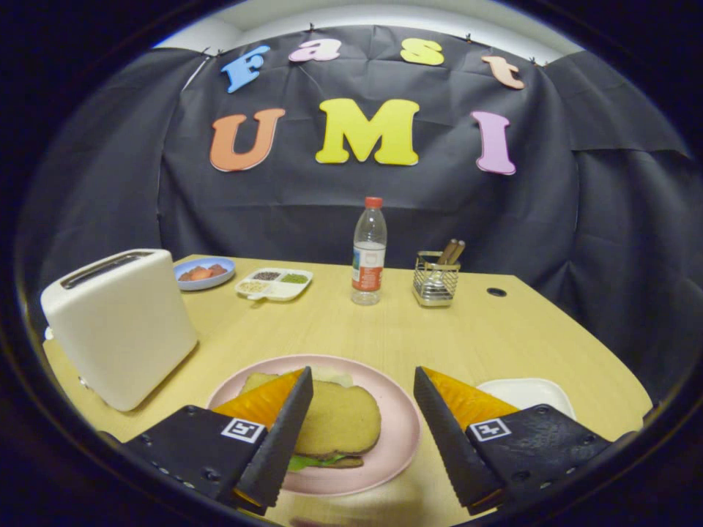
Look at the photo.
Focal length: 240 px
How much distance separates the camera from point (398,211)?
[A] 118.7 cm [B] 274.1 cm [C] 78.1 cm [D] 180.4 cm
[C] 78.1 cm
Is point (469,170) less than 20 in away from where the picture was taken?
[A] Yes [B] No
[B] No
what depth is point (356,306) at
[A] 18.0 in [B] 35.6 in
[A] 18.0 in
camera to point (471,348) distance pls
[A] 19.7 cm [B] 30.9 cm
[B] 30.9 cm
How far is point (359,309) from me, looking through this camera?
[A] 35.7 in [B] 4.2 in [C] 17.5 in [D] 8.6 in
[C] 17.5 in
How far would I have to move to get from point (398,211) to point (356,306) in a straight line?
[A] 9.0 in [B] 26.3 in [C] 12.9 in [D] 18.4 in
[D] 18.4 in
